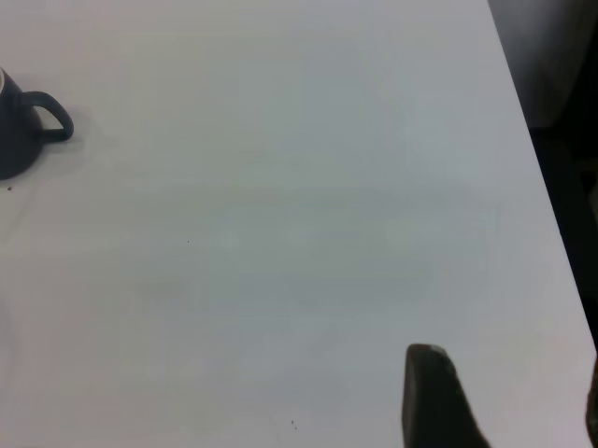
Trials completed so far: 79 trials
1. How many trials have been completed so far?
79 trials
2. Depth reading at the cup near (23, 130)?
520mm
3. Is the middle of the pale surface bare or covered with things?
The middle of the surface is bare apart from a few tiny specks.
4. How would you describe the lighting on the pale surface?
Soft and fairly even
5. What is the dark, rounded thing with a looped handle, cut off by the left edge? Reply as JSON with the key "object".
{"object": "cup"}
